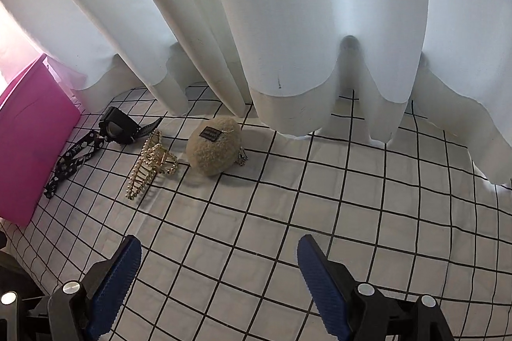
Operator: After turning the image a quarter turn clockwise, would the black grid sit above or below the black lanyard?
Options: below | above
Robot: below
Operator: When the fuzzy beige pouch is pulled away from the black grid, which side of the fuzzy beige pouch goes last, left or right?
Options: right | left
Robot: right
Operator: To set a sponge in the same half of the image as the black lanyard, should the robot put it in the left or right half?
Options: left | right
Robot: left
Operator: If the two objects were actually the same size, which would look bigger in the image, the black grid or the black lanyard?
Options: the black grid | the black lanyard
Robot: the black grid
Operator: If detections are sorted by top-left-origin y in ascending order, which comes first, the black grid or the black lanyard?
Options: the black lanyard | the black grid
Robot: the black lanyard
